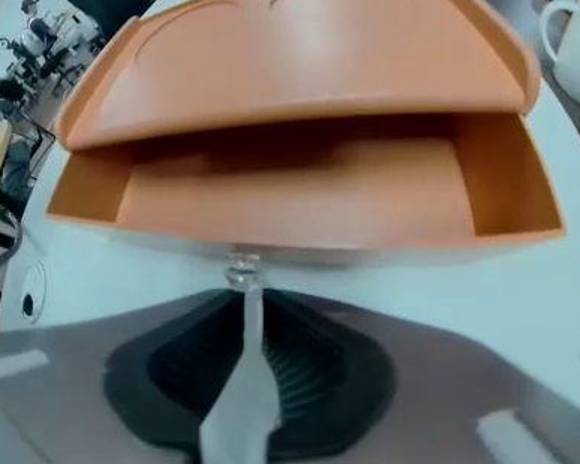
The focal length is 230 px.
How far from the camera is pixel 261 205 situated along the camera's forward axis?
125 mm

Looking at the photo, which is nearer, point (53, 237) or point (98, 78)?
point (98, 78)

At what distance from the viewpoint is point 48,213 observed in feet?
0.32

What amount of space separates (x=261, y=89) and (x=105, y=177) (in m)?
0.14

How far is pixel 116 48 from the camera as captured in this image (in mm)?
104

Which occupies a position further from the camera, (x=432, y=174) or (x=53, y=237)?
(x=53, y=237)

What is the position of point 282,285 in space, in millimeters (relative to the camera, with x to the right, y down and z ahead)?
(-4, 28, 122)

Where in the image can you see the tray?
[290, 186]

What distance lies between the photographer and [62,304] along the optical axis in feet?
0.46

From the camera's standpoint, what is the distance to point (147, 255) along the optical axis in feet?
0.46

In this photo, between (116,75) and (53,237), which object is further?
(53,237)

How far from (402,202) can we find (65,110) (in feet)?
0.69

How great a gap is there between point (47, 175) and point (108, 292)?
0.707 feet

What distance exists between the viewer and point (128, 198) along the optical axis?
145 millimetres

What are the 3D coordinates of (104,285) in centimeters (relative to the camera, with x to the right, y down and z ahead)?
(-13.7, 4.7, 14.0)

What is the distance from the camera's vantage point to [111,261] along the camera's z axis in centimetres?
14.4

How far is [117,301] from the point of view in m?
0.14

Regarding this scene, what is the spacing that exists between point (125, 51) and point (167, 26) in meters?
0.04
